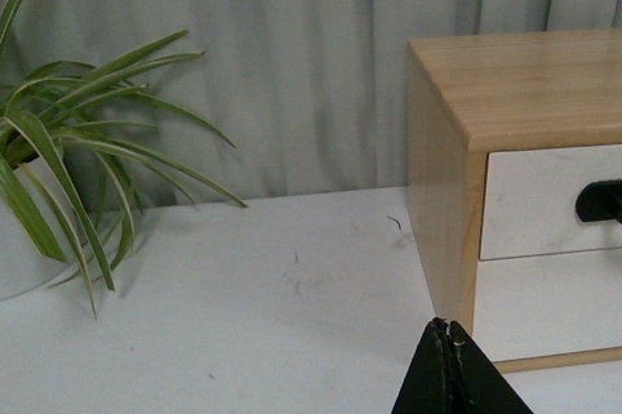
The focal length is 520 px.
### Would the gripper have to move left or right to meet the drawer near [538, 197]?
right

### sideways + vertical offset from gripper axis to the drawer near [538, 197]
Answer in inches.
right: 3.5 in and down: 3.3 in

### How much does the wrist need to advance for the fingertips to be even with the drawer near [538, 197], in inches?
about 8.1 in

